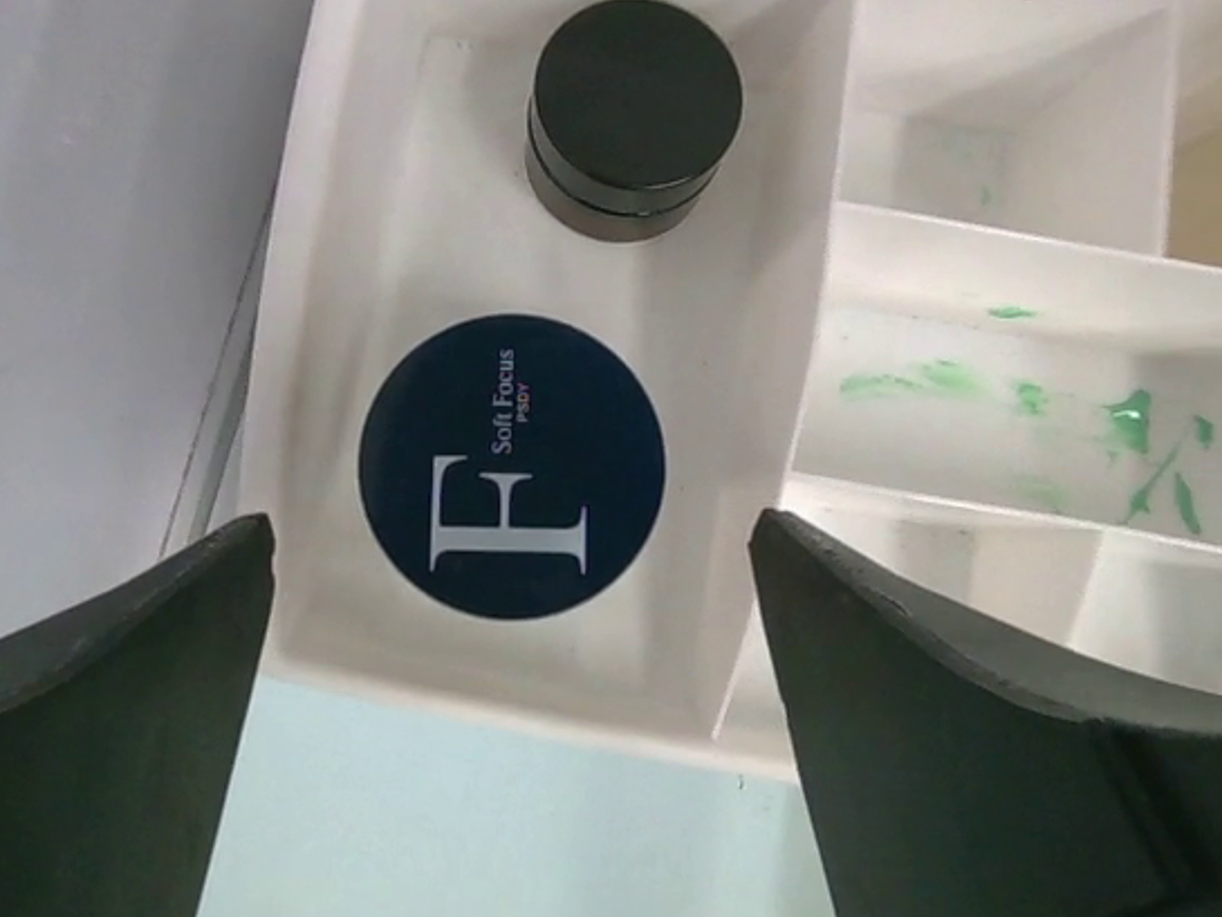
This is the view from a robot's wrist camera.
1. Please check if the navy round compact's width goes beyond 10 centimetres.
Nope
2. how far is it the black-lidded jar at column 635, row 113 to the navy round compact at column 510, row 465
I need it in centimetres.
7.9
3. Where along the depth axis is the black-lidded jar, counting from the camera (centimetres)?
18.6
